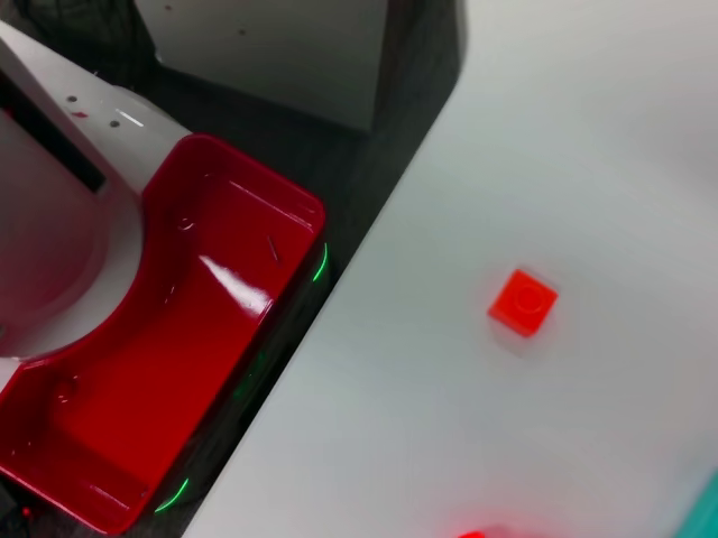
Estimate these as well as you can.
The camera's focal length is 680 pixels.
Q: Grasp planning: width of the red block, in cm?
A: 1.6 cm
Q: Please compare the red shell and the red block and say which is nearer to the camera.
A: the red block
